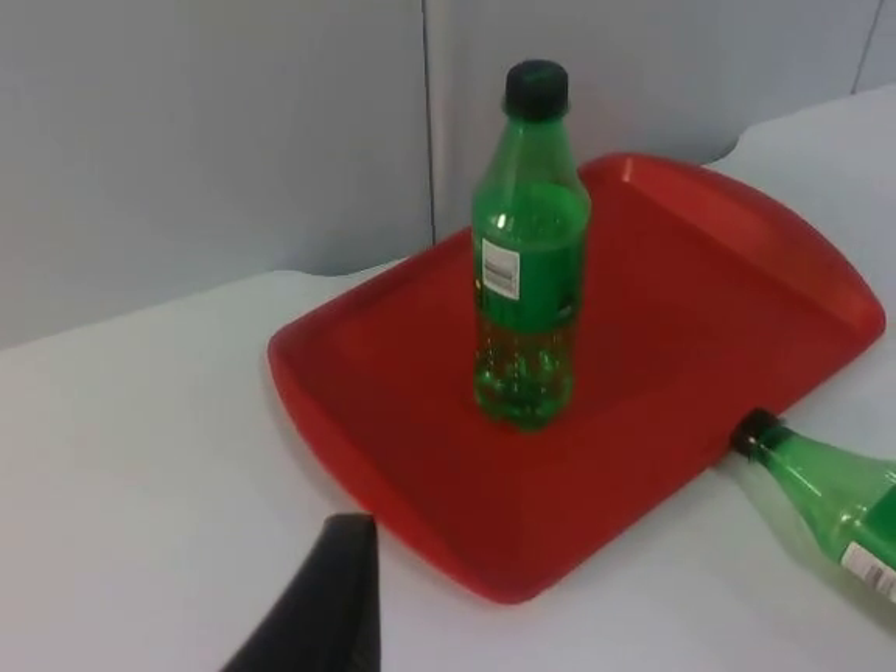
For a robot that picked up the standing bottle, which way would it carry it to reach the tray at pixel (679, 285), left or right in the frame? Right
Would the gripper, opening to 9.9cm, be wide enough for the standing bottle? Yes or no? Yes
